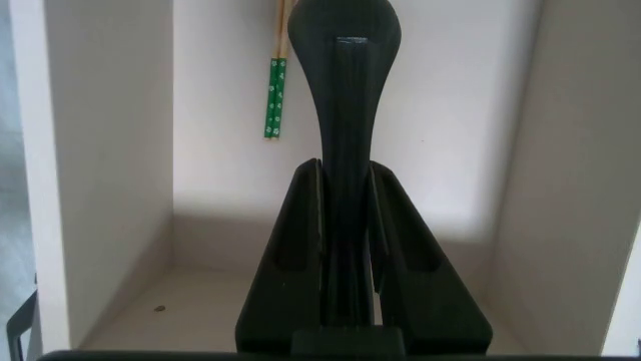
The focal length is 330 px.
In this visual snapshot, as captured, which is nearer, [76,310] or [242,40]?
[76,310]

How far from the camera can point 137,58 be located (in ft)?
0.84

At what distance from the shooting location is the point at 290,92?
12.26 inches

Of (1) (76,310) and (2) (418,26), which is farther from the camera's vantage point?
(2) (418,26)

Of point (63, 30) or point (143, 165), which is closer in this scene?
point (63, 30)

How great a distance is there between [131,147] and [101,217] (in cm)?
5.9

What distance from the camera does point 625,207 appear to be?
18.0cm

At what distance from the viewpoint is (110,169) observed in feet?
0.78

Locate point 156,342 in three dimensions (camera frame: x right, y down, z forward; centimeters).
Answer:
(-11.5, 11.5, 23.4)

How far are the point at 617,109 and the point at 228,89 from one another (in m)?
0.29

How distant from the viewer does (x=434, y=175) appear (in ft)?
1.07

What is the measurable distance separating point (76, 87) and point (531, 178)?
1.082 ft

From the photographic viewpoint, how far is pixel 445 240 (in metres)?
0.34

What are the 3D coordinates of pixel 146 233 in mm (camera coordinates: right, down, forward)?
(-153, 47, 293)

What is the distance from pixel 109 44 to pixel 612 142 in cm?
32.4

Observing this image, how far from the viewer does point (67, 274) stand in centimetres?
20.7

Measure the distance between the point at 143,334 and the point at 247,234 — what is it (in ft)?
0.42

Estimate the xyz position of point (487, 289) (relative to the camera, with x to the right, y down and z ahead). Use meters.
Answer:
(0.161, 0.103, 0.311)

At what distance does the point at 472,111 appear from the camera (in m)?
0.31

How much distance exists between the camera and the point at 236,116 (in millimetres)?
321

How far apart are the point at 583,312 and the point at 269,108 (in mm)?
279
